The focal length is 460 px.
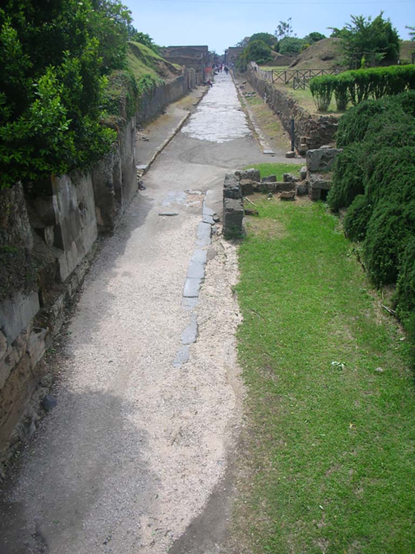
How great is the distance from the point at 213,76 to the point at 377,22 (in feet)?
153

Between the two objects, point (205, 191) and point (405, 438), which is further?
point (205, 191)

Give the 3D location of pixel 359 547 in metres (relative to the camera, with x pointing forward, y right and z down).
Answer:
(4.04, 1.34, 2.38)

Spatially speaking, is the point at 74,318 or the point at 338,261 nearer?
the point at 74,318

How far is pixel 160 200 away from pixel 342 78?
10792 millimetres

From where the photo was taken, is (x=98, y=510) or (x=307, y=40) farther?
(x=307, y=40)

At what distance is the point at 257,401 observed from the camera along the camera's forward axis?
579 centimetres

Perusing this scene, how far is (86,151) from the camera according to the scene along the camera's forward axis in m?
6.71

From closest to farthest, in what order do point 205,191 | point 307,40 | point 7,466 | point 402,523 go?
point 402,523 < point 7,466 < point 205,191 < point 307,40

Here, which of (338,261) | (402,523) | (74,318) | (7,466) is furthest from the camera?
(338,261)

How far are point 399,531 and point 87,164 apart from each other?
20.7 feet

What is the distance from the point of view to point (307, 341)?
22.3 ft

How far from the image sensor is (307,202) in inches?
514

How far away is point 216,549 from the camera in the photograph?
4133 mm

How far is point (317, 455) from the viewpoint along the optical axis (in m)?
4.92

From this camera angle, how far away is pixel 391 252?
7.42 metres

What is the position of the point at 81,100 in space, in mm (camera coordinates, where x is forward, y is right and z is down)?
(6371, -1755, -2454)

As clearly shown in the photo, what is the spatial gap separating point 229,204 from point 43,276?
529 centimetres

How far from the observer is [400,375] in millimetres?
5996

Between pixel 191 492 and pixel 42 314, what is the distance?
3.60m

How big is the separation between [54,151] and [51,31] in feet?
6.06

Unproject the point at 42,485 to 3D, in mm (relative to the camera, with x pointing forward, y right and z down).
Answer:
(4801, -1730, 2183)

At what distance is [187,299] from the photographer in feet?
27.5
